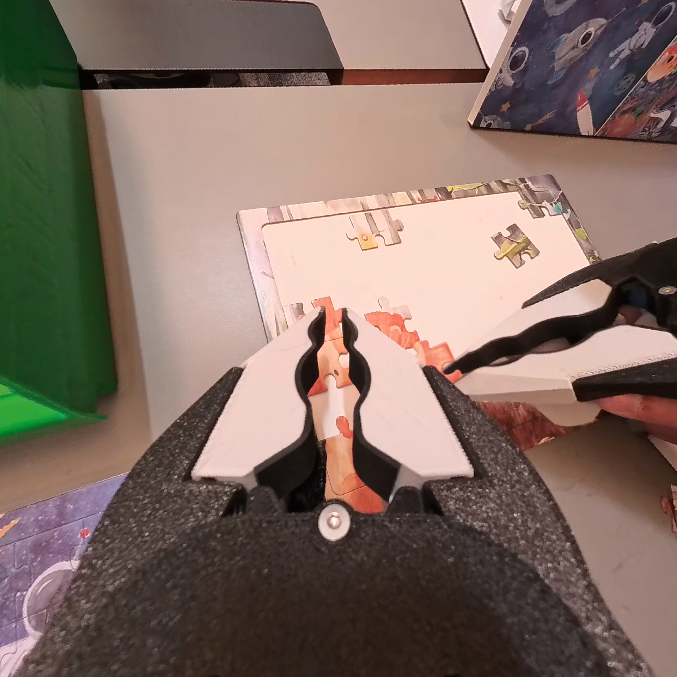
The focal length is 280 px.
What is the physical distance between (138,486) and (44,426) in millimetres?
89

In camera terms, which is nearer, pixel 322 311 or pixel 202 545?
pixel 202 545

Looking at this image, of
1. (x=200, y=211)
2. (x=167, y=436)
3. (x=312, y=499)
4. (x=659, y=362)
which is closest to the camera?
(x=167, y=436)

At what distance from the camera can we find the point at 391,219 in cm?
22.9

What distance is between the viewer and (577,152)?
0.296 m

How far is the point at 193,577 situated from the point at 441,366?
182 mm

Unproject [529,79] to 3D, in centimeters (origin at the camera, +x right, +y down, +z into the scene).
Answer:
(16.7, -22.7, 24.8)

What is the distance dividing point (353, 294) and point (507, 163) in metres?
0.215

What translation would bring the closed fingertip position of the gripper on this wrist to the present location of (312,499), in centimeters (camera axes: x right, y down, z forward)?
(-1.5, 10.6, 0.9)

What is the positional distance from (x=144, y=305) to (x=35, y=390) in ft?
0.308

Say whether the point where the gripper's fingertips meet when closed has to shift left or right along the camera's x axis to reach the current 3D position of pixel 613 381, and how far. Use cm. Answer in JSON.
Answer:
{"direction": "right", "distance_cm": 11.8}

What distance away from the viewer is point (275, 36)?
0.266m

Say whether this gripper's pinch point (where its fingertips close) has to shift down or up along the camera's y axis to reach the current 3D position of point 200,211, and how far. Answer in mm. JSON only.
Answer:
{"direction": "up", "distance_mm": 75}

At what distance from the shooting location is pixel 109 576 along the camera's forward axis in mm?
48

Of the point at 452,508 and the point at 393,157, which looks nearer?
the point at 452,508

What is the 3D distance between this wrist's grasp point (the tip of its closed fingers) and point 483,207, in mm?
190

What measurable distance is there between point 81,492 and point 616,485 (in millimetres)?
326

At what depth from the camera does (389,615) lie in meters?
0.041

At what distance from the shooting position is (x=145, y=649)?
1.50 inches

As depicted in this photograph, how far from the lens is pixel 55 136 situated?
151 millimetres

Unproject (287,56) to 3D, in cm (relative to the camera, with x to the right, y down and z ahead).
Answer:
(-4.7, -26.0, 26.2)

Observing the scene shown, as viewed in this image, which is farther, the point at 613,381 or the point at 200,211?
the point at 200,211

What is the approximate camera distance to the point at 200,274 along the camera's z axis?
188 mm

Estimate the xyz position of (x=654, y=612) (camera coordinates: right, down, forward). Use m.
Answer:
(0.196, 0.170, 0.176)

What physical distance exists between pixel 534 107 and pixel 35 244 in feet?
1.276

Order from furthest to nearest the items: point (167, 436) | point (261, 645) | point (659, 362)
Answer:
point (659, 362) → point (167, 436) → point (261, 645)

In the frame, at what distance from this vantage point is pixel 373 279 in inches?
8.27
